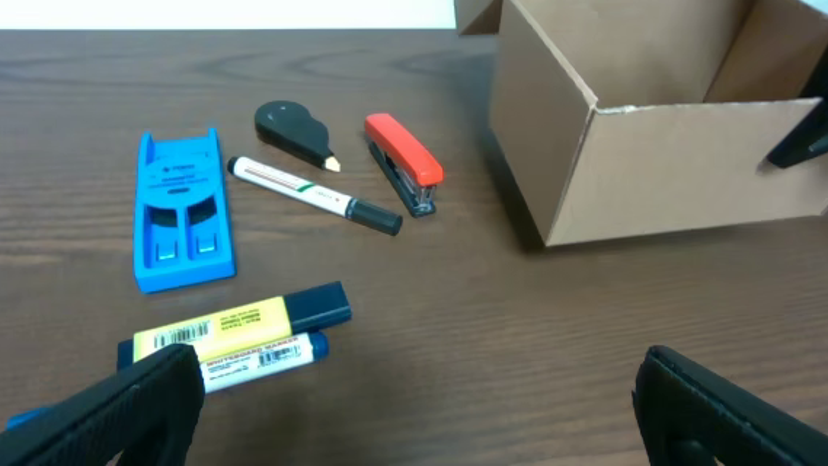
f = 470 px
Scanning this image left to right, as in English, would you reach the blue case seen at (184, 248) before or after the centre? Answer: before
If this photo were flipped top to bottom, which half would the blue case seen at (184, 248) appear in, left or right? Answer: left
